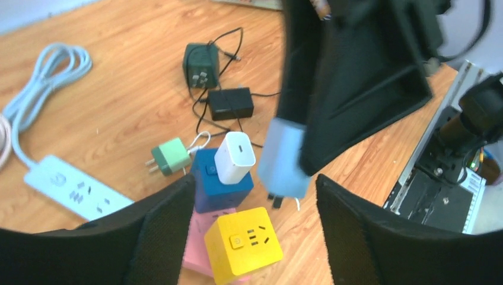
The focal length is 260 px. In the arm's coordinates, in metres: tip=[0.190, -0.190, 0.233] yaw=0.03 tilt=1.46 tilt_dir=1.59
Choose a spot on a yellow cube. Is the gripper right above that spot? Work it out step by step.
Yellow cube: at (241, 241)
Where the gripper would land: (239, 233)
Offset right in the picture: about 0.003 m
Offset up in the picture: about -0.009 m
Picture right, in the arm's axes = (cos(yaw), sin(yaw)) = (cos(0.03), sin(0.03)) = (1.000, 0.030)
Picture up, in the arm's axes = (-sin(yaw), cos(yaw)) = (-0.030, 1.000)
Move = offset right * picture right + offset up * picture up = 0.003 * (1.000, 0.030) + (-0.009) * (-0.030, 1.000) = (0.003, -0.009) m
Target = tip + move = (0.190, -0.190) + (0.003, -0.009) = (0.193, -0.199) m
Length of the move = sqrt(0.003^2 + (-0.009)^2) = 0.009 m
Lined up (within 0.02 m)? 0.009 < 0.02, so yes
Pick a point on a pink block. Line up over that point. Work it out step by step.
Pink block: at (196, 259)
Where the gripper would land: (239, 233)
Offset right in the picture: about -0.044 m
Offset up in the picture: about -0.018 m
Picture right, in the arm's axes = (cos(yaw), sin(yaw)) = (cos(0.03), sin(0.03)) = (1.000, 0.030)
Picture up, in the arm's axes = (-sin(yaw), cos(yaw)) = (-0.030, 1.000)
Move = offset right * picture right + offset up * picture up = -0.044 * (1.000, 0.030) + (-0.018) * (-0.030, 1.000) = (-0.043, -0.019) m
Target = tip + move = (0.190, -0.190) + (-0.043, -0.019) = (0.147, -0.209) m
Length of the move = sqrt((-0.043)^2 + (-0.019)^2) = 0.047 m
Lined up before the move (within 0.02 m)? 0.047 >= 0.02, so no
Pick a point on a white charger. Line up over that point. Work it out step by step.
White charger: at (235, 155)
Where the gripper would land: (239, 233)
Offset right in the picture: about -0.011 m
Offset up in the picture: about 0.066 m
Picture right, in the arm's axes = (cos(yaw), sin(yaw)) = (cos(0.03), sin(0.03)) = (1.000, 0.030)
Picture up, in the arm's axes = (-sin(yaw), cos(yaw)) = (-0.030, 1.000)
Move = offset right * picture right + offset up * picture up = -0.011 * (1.000, 0.030) + 0.066 * (-0.030, 1.000) = (-0.013, 0.066) m
Target = tip + move = (0.190, -0.190) + (-0.013, 0.066) = (0.177, -0.124) m
Length of the move = sqrt((-0.013)^2 + 0.066^2) = 0.067 m
Lined up before the move (within 0.02 m)? 0.067 >= 0.02, so no
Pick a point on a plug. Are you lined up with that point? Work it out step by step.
Plug: at (170, 154)
Where the gripper would land: (239, 233)
Offset right in the picture: about -0.100 m
Offset up in the picture: about 0.121 m
Picture right, in the arm's axes = (cos(yaw), sin(yaw)) = (cos(0.03), sin(0.03)) = (1.000, 0.030)
Picture up, in the arm's axes = (-sin(yaw), cos(yaw)) = (-0.030, 1.000)
Move = offset right * picture right + offset up * picture up = -0.100 * (1.000, 0.030) + 0.121 * (-0.030, 1.000) = (-0.104, 0.118) m
Target = tip + move = (0.190, -0.190) + (-0.104, 0.118) = (0.086, -0.072) m
Length of the move = sqrt((-0.104)^2 + 0.118^2) = 0.157 m
Lined up (within 0.02 m)? 0.157 >= 0.02, so no
